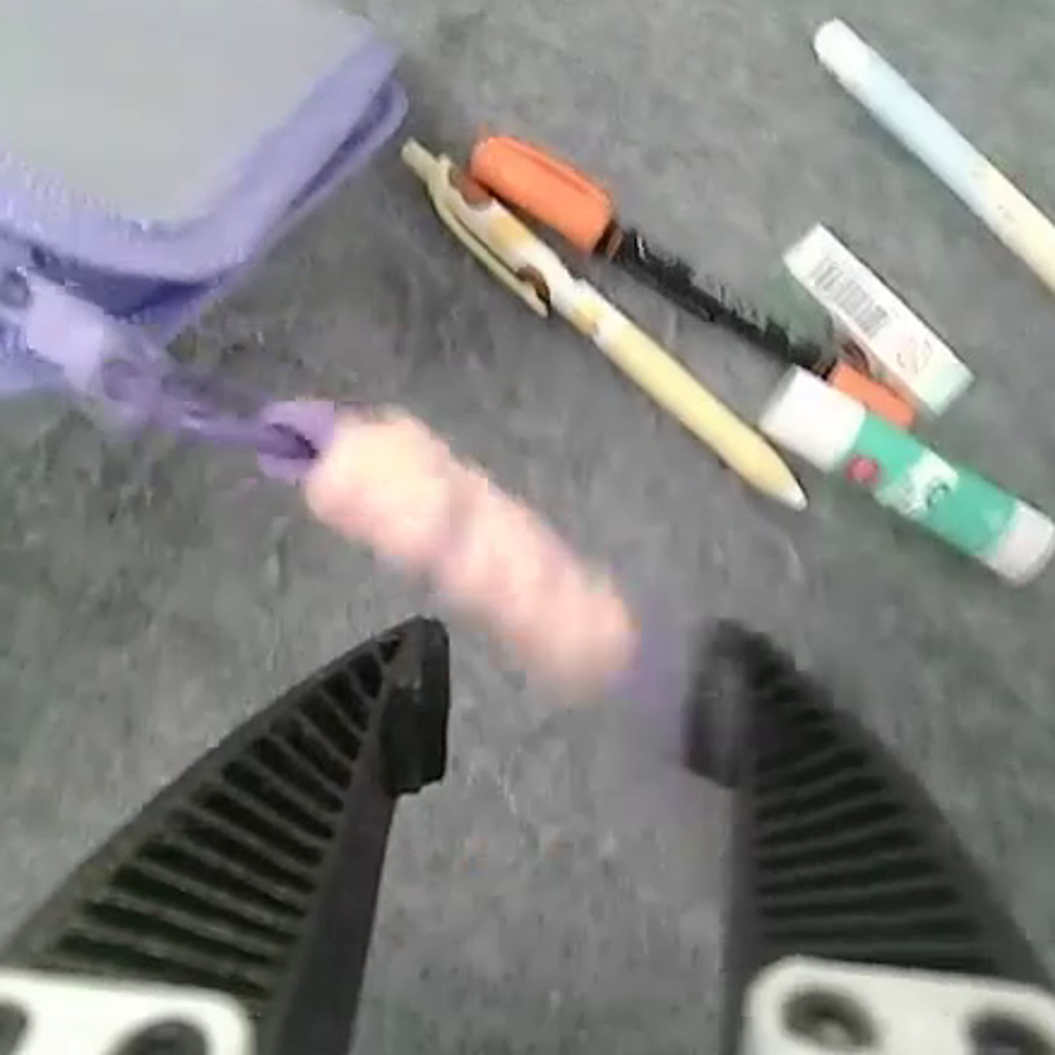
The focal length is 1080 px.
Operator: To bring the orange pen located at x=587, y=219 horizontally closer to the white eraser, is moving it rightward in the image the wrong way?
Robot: no
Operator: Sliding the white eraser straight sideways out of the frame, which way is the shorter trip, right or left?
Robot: right
